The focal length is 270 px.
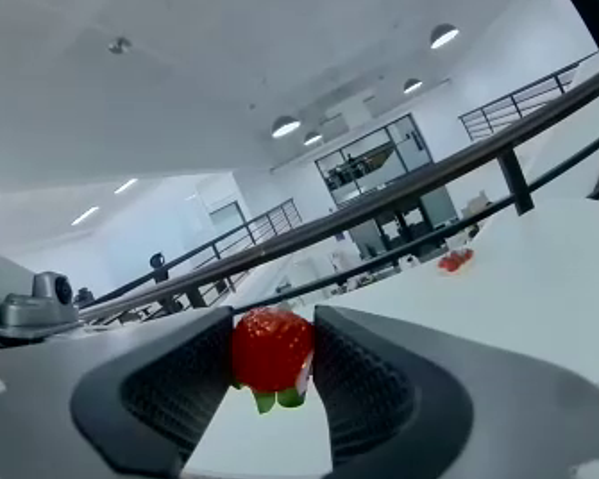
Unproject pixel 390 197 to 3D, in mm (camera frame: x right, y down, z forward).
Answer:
(317, -138, 915)

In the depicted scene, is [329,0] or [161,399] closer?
[161,399]

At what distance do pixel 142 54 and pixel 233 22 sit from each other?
1252mm

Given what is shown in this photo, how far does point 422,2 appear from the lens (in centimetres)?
375.8

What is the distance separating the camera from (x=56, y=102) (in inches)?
81.13

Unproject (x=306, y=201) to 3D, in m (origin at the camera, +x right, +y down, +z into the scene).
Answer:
(0.203, -1.049, 7.452)

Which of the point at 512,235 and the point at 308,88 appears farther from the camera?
the point at 308,88

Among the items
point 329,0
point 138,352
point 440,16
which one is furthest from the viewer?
point 440,16

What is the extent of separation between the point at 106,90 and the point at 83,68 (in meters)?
0.423

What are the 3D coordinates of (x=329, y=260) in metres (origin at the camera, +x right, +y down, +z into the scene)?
(0.854, 0.588, 7.769)

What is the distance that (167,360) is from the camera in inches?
3.05

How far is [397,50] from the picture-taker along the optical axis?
5282 millimetres

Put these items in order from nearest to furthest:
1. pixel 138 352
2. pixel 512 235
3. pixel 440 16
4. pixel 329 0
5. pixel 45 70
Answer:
pixel 138 352, pixel 512 235, pixel 45 70, pixel 329 0, pixel 440 16

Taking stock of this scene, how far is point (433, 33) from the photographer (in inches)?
134.06

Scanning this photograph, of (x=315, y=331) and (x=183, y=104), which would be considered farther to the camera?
(x=183, y=104)

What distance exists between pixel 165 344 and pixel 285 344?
0.045 m

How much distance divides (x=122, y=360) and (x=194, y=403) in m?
0.035

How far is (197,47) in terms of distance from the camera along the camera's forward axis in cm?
280.9

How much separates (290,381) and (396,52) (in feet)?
23.693

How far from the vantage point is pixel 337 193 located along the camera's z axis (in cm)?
740.7

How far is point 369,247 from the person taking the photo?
7.725 metres

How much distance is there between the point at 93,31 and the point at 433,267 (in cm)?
336.6

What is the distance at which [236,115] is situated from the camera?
4.929 m
